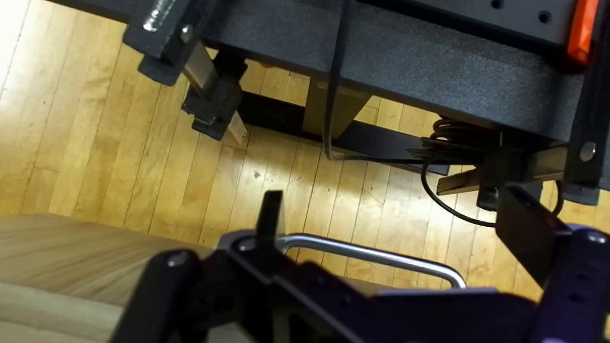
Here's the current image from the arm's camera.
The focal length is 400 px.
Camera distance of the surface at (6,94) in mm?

~936 millimeters

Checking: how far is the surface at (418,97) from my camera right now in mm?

~205 millimeters

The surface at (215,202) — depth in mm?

~938 millimeters

